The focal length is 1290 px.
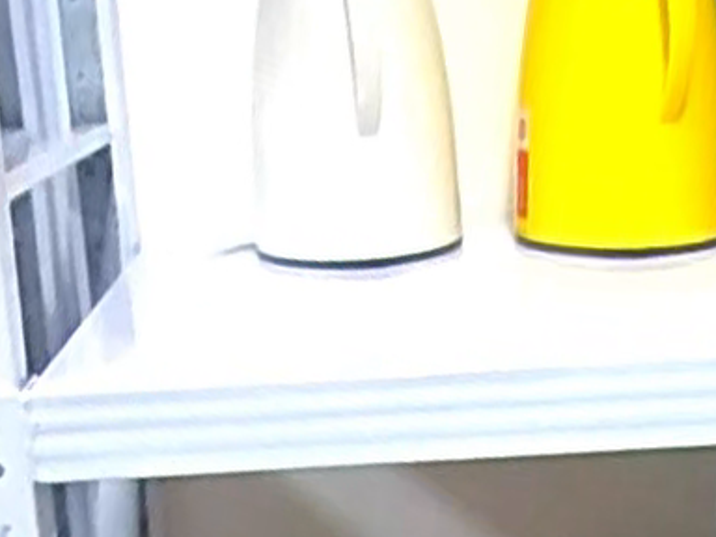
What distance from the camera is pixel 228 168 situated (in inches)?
40.09

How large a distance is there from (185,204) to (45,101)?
0.470 ft

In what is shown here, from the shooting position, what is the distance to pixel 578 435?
0.658m

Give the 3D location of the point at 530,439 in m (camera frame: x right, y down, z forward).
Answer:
(0.089, 0.088, 0.661)

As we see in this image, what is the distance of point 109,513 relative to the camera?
0.961 m

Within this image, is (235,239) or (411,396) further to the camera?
(235,239)

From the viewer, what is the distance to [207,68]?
1.069m

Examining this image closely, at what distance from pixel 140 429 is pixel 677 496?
522mm

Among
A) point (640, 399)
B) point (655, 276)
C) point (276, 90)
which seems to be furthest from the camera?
point (276, 90)

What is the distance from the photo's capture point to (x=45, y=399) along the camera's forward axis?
2.185 ft

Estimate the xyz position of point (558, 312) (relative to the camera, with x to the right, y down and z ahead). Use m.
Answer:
(0.154, 0.034, 0.994)

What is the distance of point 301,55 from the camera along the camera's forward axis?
3.100 ft

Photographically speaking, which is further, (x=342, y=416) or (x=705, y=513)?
(x=705, y=513)

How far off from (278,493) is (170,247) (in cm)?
22.6

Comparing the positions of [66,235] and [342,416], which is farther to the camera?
[66,235]

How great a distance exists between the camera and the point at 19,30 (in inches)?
42.18

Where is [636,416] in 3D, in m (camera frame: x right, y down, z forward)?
(0.142, 0.075, 0.655)

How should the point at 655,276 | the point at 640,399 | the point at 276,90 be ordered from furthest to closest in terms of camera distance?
the point at 276,90, the point at 655,276, the point at 640,399

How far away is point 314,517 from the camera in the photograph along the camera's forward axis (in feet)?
3.574

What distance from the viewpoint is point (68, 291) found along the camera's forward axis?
3.546 feet

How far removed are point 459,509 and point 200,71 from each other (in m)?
0.433

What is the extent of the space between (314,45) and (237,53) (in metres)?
0.128

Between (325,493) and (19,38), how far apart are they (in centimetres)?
45.9
